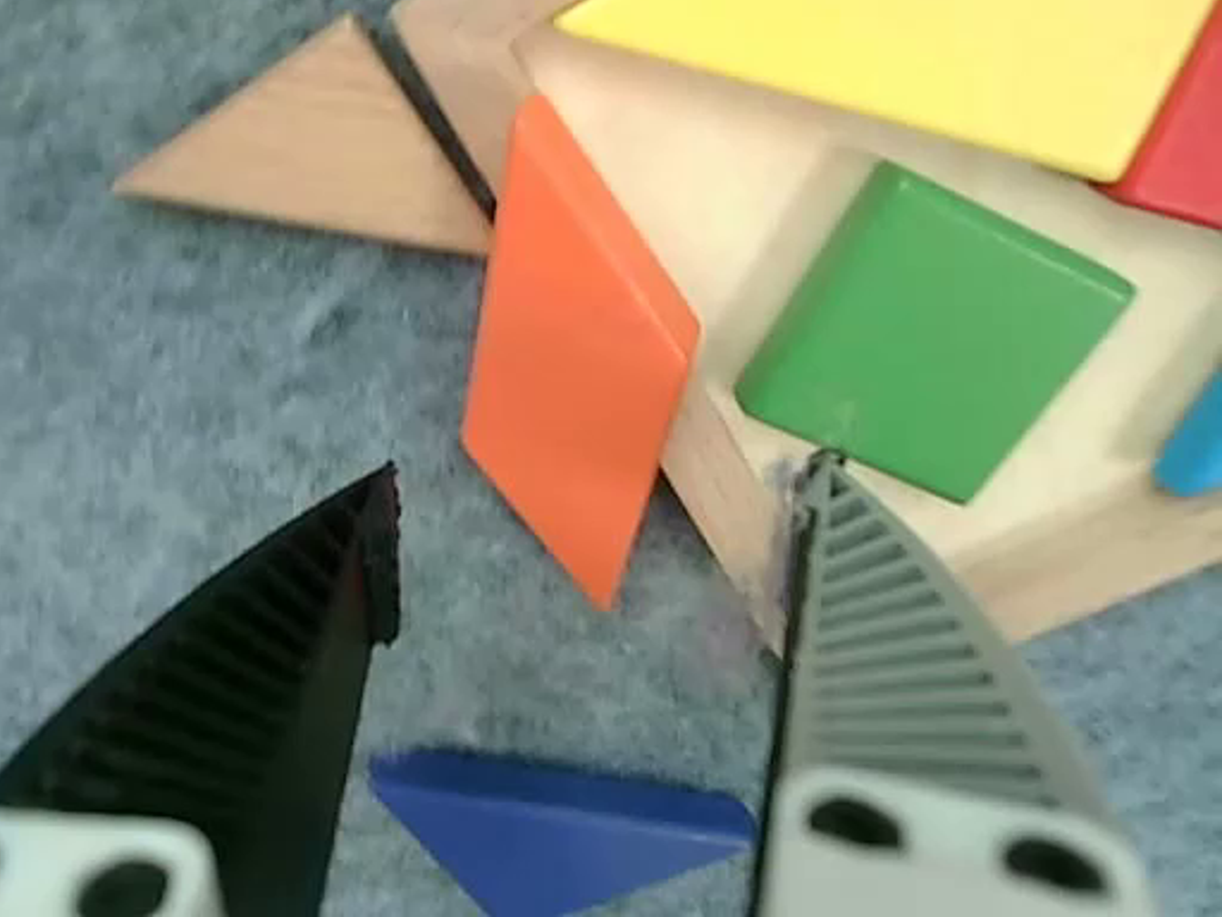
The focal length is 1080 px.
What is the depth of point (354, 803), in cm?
18.4
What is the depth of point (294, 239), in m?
0.140
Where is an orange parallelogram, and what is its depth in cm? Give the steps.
Position in the image: (578, 345)
Opposite edges: (477, 336), (687, 371)
Span in the image = sqrt((687 - 477)^2 + (371 - 336)^2) = 213 px
True span: about 2.6 cm
Depth = focal length * true span / span in the image = 1080 * 2.6 / 213 = 13.2 cm
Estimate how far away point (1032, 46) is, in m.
0.119
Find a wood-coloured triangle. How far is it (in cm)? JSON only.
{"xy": [318, 139], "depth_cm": 12.5}
